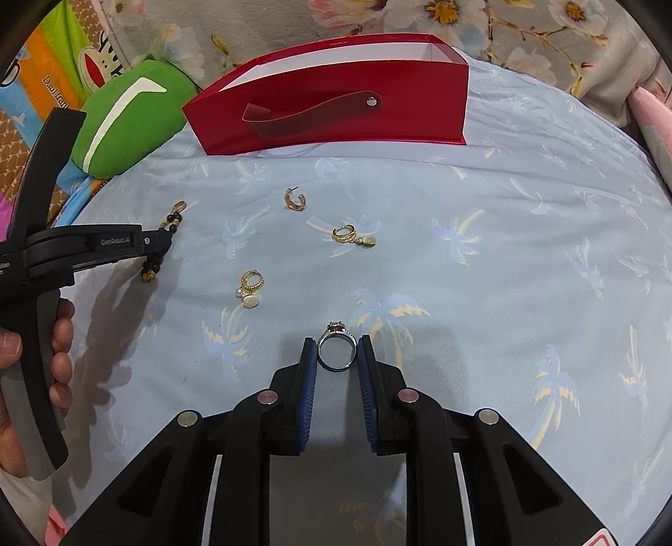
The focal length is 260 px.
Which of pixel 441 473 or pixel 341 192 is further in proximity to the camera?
pixel 341 192

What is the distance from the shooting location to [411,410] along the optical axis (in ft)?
0.220

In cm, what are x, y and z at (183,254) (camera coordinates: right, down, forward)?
(-12.8, -1.6, 19.5)

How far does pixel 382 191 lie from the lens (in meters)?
0.196

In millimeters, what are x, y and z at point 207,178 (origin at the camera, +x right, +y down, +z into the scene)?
(-145, -108, 262)

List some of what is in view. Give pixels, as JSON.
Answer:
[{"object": "silver ring", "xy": [336, 347]}]

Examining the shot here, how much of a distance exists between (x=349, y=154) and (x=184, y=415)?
0.818 ft

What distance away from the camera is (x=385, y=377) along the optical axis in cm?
8.7

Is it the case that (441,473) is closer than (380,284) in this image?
Yes

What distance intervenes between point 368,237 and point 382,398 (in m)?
0.113

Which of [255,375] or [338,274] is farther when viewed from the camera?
[338,274]

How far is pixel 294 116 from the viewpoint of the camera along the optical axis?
0.215 m

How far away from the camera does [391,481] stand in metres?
0.085

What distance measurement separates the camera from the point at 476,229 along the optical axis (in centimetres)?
16.1

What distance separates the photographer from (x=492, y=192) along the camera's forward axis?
181 millimetres

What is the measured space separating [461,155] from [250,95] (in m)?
0.225

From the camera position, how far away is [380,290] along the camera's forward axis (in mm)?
145

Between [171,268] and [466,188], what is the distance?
0.248 m
